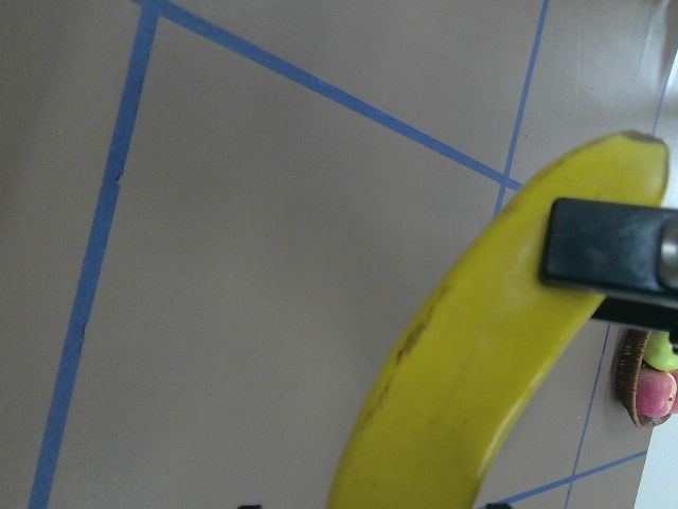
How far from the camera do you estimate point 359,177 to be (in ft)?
1.322

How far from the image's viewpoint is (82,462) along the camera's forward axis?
0.295 metres

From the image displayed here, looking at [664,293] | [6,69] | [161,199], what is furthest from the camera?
[161,199]

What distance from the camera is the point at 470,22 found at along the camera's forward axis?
460mm

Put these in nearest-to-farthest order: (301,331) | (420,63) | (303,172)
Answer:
(303,172), (301,331), (420,63)

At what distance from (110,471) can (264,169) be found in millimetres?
219

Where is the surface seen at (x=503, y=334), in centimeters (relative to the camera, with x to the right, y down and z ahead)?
(4.0, 1.9, 12.0)

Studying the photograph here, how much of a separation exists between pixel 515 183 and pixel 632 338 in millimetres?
490

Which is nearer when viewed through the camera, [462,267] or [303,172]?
[462,267]

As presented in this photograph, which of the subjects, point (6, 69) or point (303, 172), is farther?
point (303, 172)

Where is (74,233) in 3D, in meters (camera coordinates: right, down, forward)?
(-0.147, -0.013, 0.273)

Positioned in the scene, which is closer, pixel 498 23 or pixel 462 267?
pixel 462 267

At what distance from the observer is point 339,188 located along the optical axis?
39.0 centimetres

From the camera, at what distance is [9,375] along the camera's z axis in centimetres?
26.3

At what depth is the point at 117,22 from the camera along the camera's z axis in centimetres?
26.9

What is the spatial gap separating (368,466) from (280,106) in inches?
10.93

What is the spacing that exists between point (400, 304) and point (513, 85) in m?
0.266

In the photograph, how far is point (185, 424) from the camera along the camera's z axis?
33.6 centimetres

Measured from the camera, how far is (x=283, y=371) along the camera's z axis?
0.384 m

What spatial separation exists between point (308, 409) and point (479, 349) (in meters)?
0.312

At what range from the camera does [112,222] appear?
0.933ft

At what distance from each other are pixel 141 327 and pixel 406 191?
25.0 cm

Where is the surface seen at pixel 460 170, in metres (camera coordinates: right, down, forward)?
(0.120, -0.085, 0.486)
